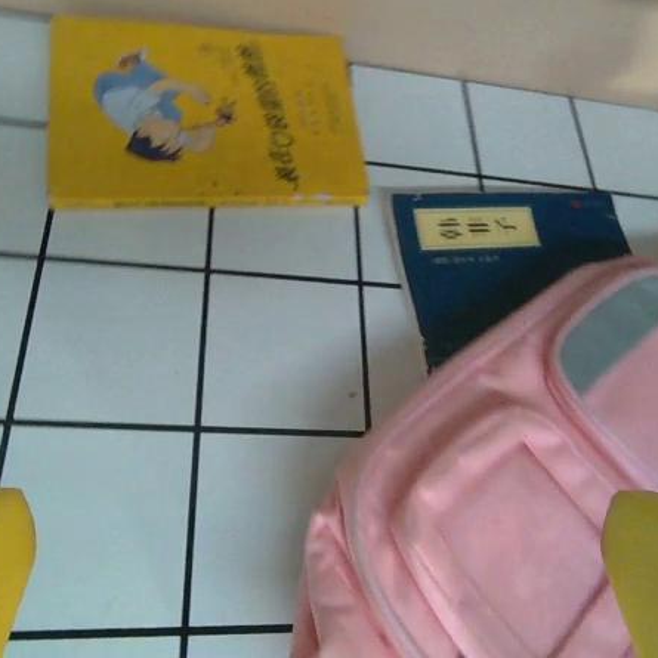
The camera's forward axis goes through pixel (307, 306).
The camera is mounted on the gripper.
How would the fingertips need to move, in cm along the camera axes x right, y up, z backward, to reach the yellow book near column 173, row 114? Give x, y, z.
(-9.2, 16.4, -30.2)
